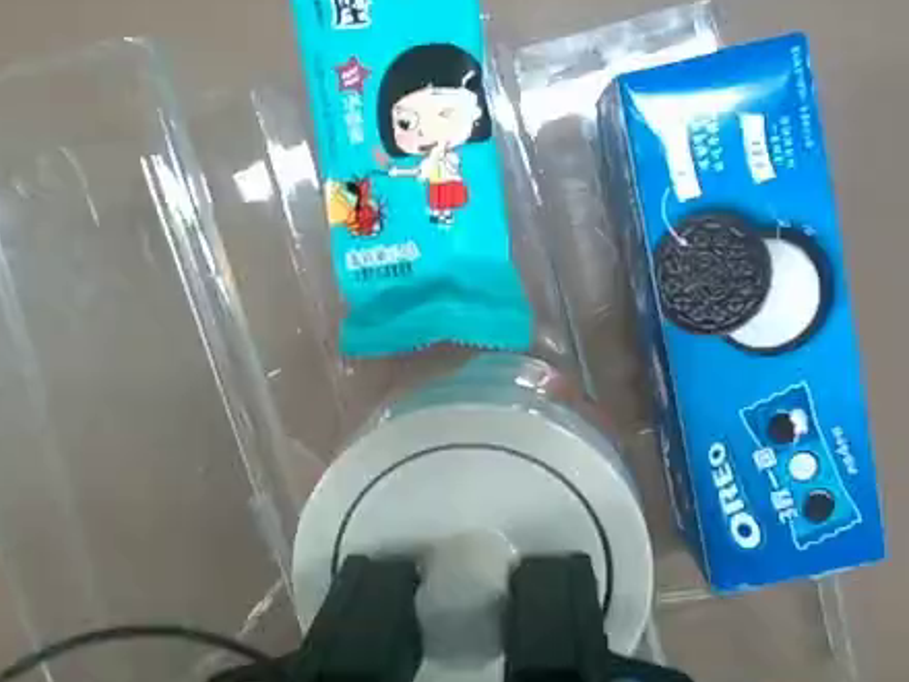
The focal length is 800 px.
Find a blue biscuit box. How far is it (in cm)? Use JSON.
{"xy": [711, 139], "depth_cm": 24.8}
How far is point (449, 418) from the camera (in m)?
0.164
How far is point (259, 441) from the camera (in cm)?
34.1
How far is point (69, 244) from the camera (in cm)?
32.6
